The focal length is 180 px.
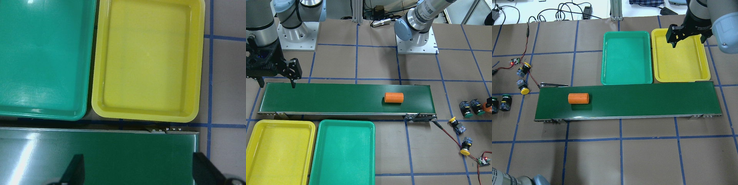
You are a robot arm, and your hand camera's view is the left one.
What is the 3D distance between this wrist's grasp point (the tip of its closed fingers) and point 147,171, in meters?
0.258

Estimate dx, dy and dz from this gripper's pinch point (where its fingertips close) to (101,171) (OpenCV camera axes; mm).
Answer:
(-59, 108, 219)

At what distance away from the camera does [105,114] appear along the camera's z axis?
16.45 inches

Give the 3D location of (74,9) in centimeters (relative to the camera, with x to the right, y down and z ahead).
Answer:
(-12.3, -20.6, 44.3)

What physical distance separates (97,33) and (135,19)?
0.109 meters

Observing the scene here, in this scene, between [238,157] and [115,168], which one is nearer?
[115,168]

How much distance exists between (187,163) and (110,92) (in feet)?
0.788

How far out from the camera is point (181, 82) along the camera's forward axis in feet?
1.534

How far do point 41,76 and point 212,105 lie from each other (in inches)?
17.51

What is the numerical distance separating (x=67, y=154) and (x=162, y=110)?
249 millimetres

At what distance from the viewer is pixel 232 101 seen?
482 mm

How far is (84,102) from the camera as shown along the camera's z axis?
0.419m

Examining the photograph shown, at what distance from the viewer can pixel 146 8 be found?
0.462 meters

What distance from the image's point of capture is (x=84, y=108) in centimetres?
41.9

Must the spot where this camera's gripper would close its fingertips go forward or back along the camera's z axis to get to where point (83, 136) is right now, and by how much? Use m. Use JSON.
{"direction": "forward", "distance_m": 0.216}

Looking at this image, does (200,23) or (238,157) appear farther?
(238,157)

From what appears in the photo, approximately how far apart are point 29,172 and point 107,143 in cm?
16.8

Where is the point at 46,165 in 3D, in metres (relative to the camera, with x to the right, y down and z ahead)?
(-0.160, 0.151, 0.369)

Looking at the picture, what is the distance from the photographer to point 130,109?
45.0 centimetres

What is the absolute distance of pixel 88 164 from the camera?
14.84 inches

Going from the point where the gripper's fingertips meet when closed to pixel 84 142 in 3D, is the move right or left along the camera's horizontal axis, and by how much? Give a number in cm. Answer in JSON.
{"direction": "left", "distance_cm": 9.3}

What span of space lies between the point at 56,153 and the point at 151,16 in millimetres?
398

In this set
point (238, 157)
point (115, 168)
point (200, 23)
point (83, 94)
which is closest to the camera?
point (115, 168)

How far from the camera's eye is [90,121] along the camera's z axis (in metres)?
0.443

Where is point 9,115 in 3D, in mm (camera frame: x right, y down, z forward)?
(-258, 51, 402)

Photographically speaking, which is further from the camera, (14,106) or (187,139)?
(14,106)

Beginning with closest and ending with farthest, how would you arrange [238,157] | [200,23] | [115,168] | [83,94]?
1. [115,168]
2. [83,94]
3. [200,23]
4. [238,157]
